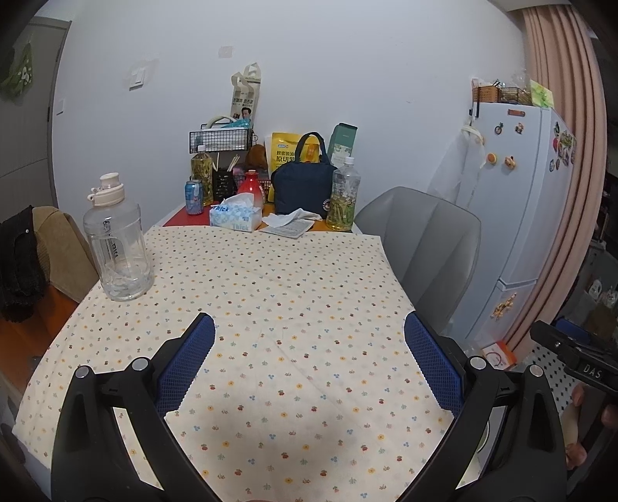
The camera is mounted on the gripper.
- the white cap at (109, 195) vs the flower-dotted cream tablecloth at (270, 294) closest: the white cap
- the blue drink can at (194, 197) observed depth: 72.3 cm
- the blue-and-white tissue box at (235, 218)/the paper sheet at (285, 219) closer to camera: the blue-and-white tissue box
- the spot at (472, 204) distance from lens: 104.4 cm
